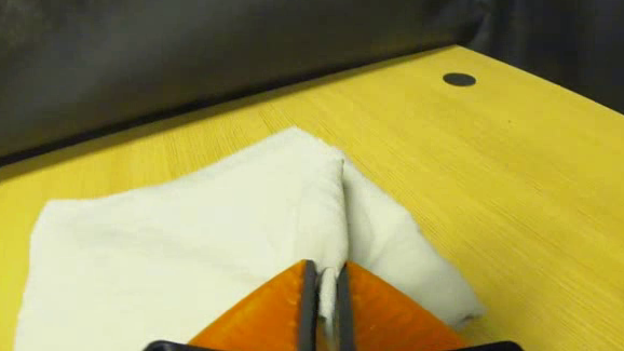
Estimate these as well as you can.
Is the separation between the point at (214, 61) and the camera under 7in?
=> No.
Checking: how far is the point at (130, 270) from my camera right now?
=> Approximately 9.2in.
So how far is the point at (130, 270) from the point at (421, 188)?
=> Approximately 10.4in.
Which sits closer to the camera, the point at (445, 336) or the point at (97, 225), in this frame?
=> The point at (445, 336).
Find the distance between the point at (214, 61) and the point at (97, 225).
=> Approximately 10.6in.
